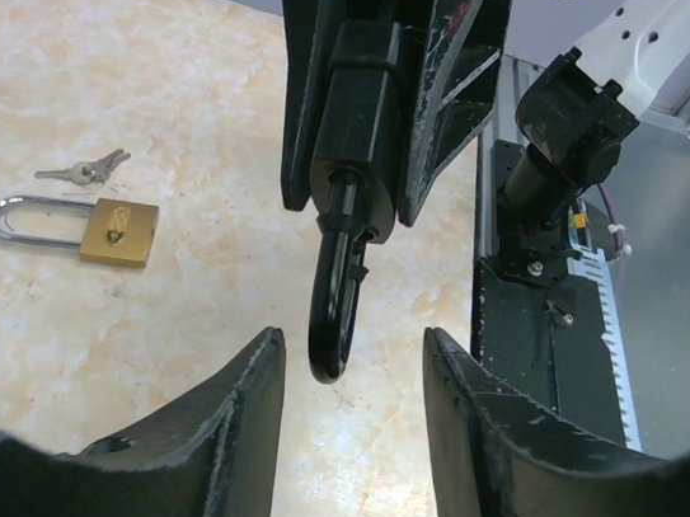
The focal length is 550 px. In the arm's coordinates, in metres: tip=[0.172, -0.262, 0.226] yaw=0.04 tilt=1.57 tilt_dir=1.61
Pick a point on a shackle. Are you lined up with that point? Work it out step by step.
Shackle: at (333, 306)
Going straight down, the gripper lands at: (353, 340)
Offset right in the picture ≈ -0.007 m
Offset up in the picture ≈ 0.002 m
Picture right, in the arm's axes = (cos(yaw), sin(yaw)) = (cos(0.04), sin(0.04)) = (0.999, 0.040)
Picture up, in the arm's axes = (-sin(yaw), cos(yaw)) = (-0.040, 0.999)
Move = offset right * picture right + offset up * picture up = -0.007 * (0.999, 0.040) + 0.002 * (-0.040, 0.999) = (-0.007, 0.002) m
New position = tip + move = (0.172, -0.262) + (-0.007, 0.002) = (0.165, -0.260) m
Distance to move = sqrt((-0.007)^2 + 0.002^2) = 0.007 m
Lined up (within 0.02 m)? 0.007 < 0.02, so yes
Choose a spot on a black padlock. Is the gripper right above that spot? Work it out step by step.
Black padlock: at (360, 116)
Going straight down, the gripper lands at: (353, 340)
Offset right in the picture ≈ -0.005 m
Offset up in the picture ≈ 0.047 m
Picture right, in the arm's axes = (cos(yaw), sin(yaw)) = (cos(0.04), sin(0.04)) = (0.999, 0.040)
Picture up, in the arm's axes = (-sin(yaw), cos(yaw)) = (-0.040, 0.999)
Move = offset right * picture right + offset up * picture up = -0.005 * (0.999, 0.040) + 0.047 * (-0.040, 0.999) = (-0.007, 0.047) m
New position = tip + move = (0.172, -0.262) + (-0.007, 0.047) = (0.165, -0.215) m
Distance to move = sqrt((-0.007)^2 + 0.047^2) = 0.048 m
Lined up (within 0.02 m)? 0.048 >= 0.02, so no
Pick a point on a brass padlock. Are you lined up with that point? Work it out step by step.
Brass padlock: at (118, 231)
Going straight down, the gripper lands at: (353, 340)
Offset right in the picture ≈ -0.139 m
Offset up in the picture ≈ 0.202 m
Picture right, in the arm's axes = (cos(yaw), sin(yaw)) = (cos(0.04), sin(0.04)) = (0.999, 0.040)
Picture up, in the arm's axes = (-sin(yaw), cos(yaw)) = (-0.040, 0.999)
Move = offset right * picture right + offset up * picture up = -0.139 * (0.999, 0.040) + 0.202 * (-0.040, 0.999) = (-0.147, 0.196) m
New position = tip + move = (0.172, -0.262) + (-0.147, 0.196) = (0.025, -0.066) m
Distance to move = sqrt((-0.147)^2 + 0.196^2) = 0.245 m
Lined up (within 0.02 m)? 0.245 >= 0.02, so no
